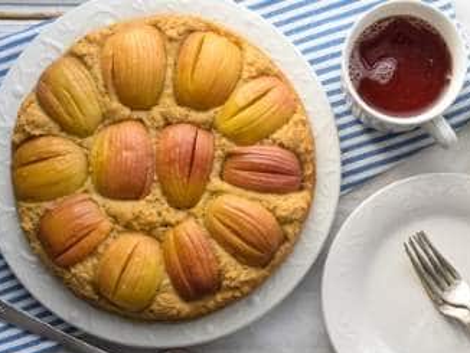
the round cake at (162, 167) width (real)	23.0 centimetres
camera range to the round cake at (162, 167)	104.0 centimetres
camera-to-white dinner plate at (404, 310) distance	111.4 centimetres
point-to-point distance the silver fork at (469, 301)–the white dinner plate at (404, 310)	5.3 centimetres
